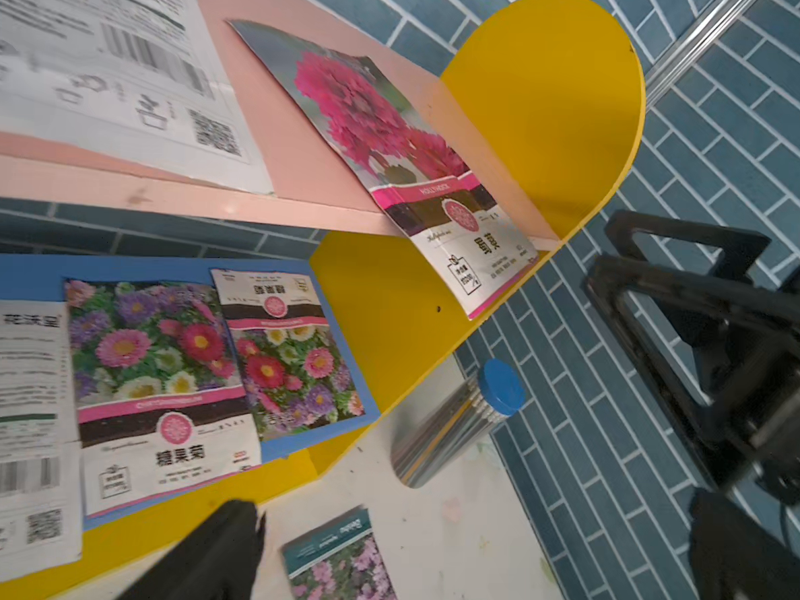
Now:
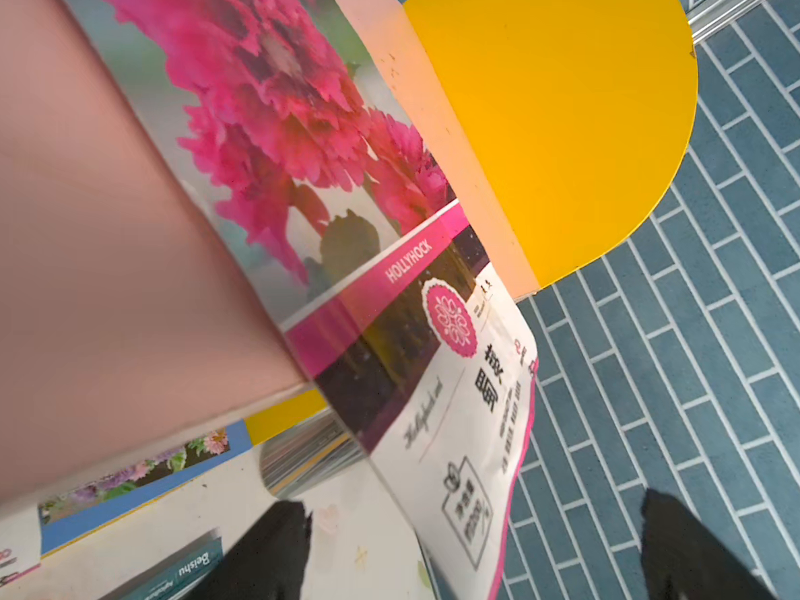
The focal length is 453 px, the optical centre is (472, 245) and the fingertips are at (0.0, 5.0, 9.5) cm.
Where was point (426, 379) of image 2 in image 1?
[441, 227]
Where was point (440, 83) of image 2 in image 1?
[469, 118]
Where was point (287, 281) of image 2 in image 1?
[371, 177]
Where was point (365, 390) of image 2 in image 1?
[407, 218]
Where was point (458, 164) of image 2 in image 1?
[475, 156]
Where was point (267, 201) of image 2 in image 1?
[359, 152]
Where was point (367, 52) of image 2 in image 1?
[409, 103]
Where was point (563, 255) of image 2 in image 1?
[573, 214]
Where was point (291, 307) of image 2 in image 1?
[372, 185]
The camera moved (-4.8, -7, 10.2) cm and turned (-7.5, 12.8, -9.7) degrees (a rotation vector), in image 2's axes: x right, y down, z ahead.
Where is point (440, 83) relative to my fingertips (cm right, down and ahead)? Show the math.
Same point in image 1: (469, 118)
Lens distortion: small
Without the rotation = (469, 118) rotated by (7.5, -12.8, 9.7) degrees = (392, 40)
Shift in x = 392 - 440 = -48 px
Pixels from centre = 392 - 472 = -80 px
Depth = (focal length * move right - pixels from centre * move ahead) / shift = (453 * (-4.8) - (-80) * 10.2) / (-48) = (-2174.4 - (-816)) / (-48) = -1358.4 / (-48) = 28.3 cm
Right of the camera ~ -2.0 cm
Down from the camera ~ -9.5 cm
From the fingertips = (right, down, depth) - fingertips = (-2.0, -9.5, 28.3) - (0.0, 5.0, 9.5) = (-2.0, -14.5, 18.8) cm
Between the fingers? no
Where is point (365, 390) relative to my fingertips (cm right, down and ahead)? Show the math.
Same point in image 1: (407, 218)
Lens distortion: small
Without the rotation = (407, 218) rotated by (7.5, -12.8, 9.7) degrees = (308, 134)
Shift in y = 134 - 390 = -256 px
Pixels from centre = 134 - 245 = -111 px
Depth = (focal length * move down - pixels from centre * move ahead) / shift = (453 * (-7) - (-111) * 10.2) / (-256) = (-3171 - (-1132.2)) / (-256) = -2038.8 / (-256) = 8.0 cm
Right of the camera ~ -1.9 cm
Down from the camera ~ 2.4 cm
From the fingertips = (right, down, depth) - fingertips = (-1.9, 2.4, 8.0) - (0.0, 5.0, 9.5) = (-1.9, -2.6, -1.5) cm
Between the fingers? no
